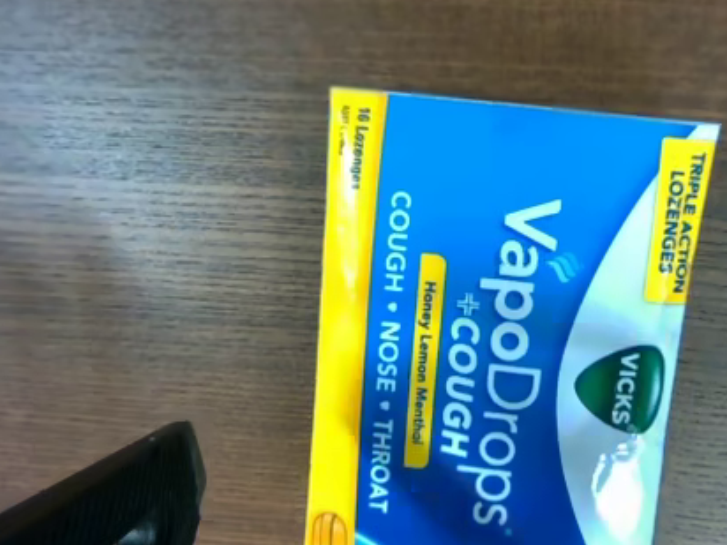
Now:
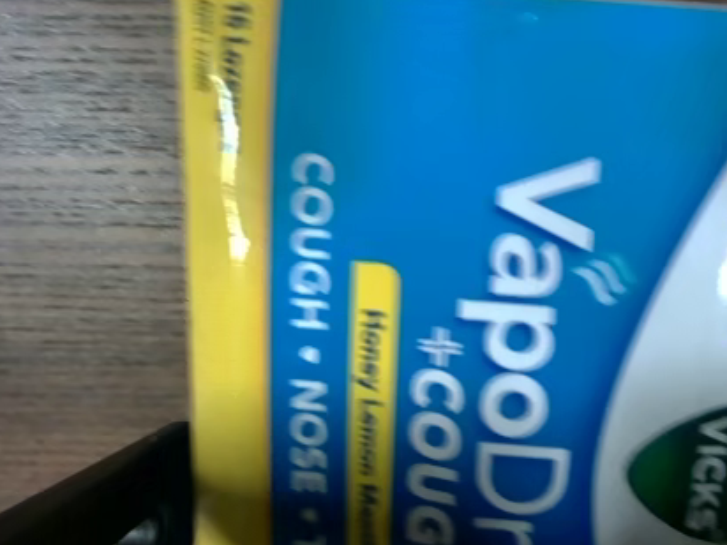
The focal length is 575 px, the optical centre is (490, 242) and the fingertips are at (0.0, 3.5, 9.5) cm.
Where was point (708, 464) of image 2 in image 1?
[624, 382]
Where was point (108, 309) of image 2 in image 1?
[245, 287]
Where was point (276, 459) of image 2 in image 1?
[367, 370]
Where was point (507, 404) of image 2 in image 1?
[505, 340]
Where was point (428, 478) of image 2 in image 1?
[457, 384]
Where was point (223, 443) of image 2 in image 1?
[337, 360]
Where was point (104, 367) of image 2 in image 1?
[238, 327]
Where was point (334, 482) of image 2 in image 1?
[401, 385]
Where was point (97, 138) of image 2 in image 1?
[249, 174]
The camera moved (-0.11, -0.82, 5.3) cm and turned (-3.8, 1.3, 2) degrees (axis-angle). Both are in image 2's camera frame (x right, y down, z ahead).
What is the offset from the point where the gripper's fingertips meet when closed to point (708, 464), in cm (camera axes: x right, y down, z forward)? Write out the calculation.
In image 1: (624, 382)
Lens distortion: small
With the camera's turn undone = (624, 382) rotated by (3.8, -1.3, -2) degrees = (613, 337)
Shift in y = 337 - 464 = -127 px
Pixels from centre = 337 - 242 = 95 px
Depth = (focal length * move down - pixels from centre * move ahead) / shift = (575 * (-0.82) - 95 * 5.3) / (-127) = (-471.5 - 503.5) / (-127) = -975 / (-127) = 7.7 cm
Right of the camera = (x - centre x) * depth / focal length = (708 - 490) * 7.7 / 575 = 2.9 cm
Down from the camera = (y - centre y) * depth / focal length = (464 - 242) * 7.7 / 575 = 3.0 cm
From the fingertips = (right, down, depth) - fingertips = (2.9, 3.0, 7.7) - (0.0, 3.5, 9.5) = (2.9, -0.5, -1.8) cm
Between the fingers? maybe
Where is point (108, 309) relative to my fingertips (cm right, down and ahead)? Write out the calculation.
In image 1: (245, 287)
Lens distortion: small
With the camera's turn undone = (245, 287) rotated by (3.8, -1.3, -2) degrees = (231, 258)
Shift in x = 231 - 108 = 123 px
Pixels from centre = 231 - 490 = -259 px
Depth = (focal length * move right - pixels from centre * move ahead) / shift = (575 * (-0.11) - (-259) * 5.3) / 123 = (-63.25 - (-1372.7)) / 123 = 1309.45 / 123 = 10.6 cm
Right of the camera = (x - centre x) * depth / focal length = (108 - 490) * 10.6 / 575 = -7.0 cm
Down from the camera = (y - centre y) * depth / focal length = (309 - 242) * 10.6 / 575 = 1.2 cm
From the fingertips = (right, down, depth) - fingertips = (-7.0, 1.2, 10.6) - (0.0, 3.5, 9.5) = (-7.0, -2.3, 1.1) cm
Between the fingers? no
